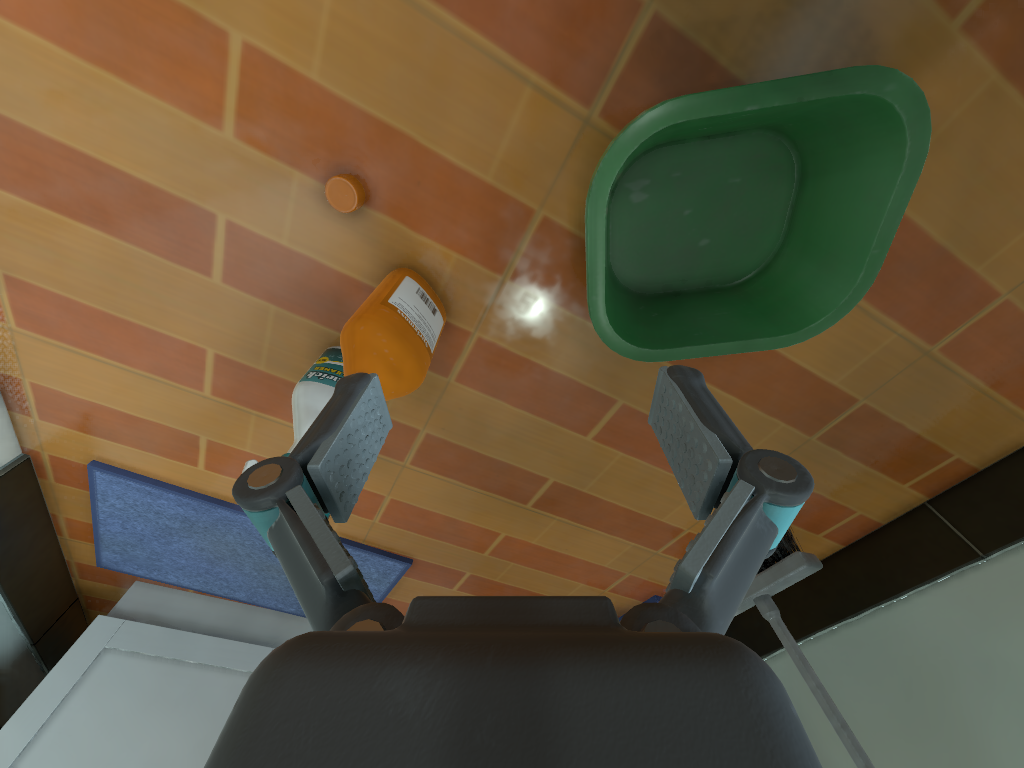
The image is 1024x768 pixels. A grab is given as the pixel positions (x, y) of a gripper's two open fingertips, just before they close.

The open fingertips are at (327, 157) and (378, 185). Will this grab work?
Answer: No

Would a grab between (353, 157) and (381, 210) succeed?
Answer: No

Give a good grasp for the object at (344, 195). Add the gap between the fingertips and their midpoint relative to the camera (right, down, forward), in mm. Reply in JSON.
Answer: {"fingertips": [[334, 165], [361, 218]], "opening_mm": 59, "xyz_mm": [-195, -228, 446]}

